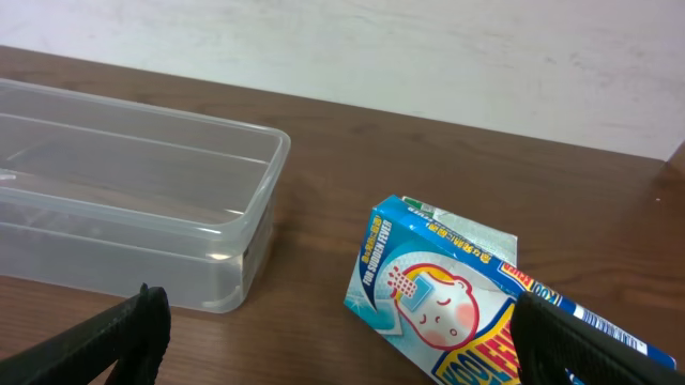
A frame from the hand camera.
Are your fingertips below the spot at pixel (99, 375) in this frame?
No.
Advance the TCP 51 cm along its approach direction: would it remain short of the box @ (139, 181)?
No.
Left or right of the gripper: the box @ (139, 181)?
Left.
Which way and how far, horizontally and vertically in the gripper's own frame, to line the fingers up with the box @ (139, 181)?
19.1 cm left / 5.6 cm down.
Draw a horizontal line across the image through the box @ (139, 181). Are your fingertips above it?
No.
